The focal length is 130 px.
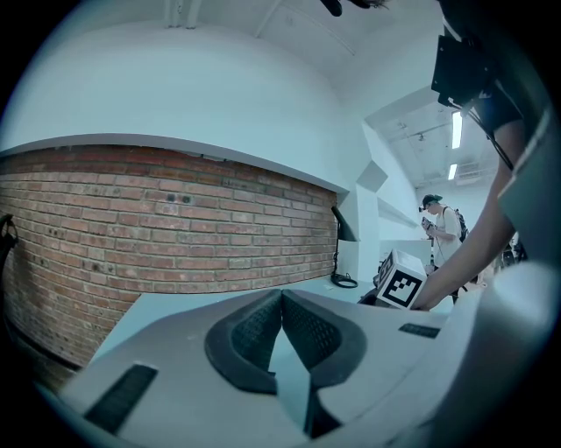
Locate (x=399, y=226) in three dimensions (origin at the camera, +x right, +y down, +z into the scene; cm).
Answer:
(246.3, 8.9, 218.7)

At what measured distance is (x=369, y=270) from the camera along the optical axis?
0.922 metres

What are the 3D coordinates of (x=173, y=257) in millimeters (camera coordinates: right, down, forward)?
(-476, 160, 485)

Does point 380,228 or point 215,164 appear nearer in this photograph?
point 215,164

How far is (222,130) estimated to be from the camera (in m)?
0.504

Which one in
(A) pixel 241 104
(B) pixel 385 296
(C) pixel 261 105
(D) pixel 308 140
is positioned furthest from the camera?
(D) pixel 308 140

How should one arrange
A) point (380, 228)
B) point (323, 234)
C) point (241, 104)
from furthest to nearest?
point (380, 228)
point (323, 234)
point (241, 104)

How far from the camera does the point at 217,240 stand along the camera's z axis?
23.47 inches

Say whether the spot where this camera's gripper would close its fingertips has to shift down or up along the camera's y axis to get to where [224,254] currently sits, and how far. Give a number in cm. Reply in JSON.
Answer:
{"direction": "down", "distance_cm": 10.5}

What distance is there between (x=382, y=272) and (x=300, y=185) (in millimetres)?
760

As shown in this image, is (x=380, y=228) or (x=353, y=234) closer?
(x=353, y=234)

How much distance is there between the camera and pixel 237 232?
650 millimetres

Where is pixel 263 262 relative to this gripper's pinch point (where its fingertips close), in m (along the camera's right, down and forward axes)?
(-0.099, 0.173, 0.595)

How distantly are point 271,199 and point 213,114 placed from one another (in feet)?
1.767

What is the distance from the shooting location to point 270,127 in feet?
2.093

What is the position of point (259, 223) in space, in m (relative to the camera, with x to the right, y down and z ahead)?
(-0.110, 0.009, 0.714)

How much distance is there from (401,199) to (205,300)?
3.052m

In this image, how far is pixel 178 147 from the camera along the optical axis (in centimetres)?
46.0

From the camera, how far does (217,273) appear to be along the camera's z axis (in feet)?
1.902

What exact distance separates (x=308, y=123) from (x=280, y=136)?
12.75 inches

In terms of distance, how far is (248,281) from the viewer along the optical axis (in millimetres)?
653

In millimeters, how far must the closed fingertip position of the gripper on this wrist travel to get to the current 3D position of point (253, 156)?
610

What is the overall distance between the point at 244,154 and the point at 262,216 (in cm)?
33.5

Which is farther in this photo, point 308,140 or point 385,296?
point 308,140

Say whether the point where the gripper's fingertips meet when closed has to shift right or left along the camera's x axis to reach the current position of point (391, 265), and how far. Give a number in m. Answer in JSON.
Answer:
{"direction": "right", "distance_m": 0.183}

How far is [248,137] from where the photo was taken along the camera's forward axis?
569mm

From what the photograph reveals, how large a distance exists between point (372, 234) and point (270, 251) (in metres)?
0.871
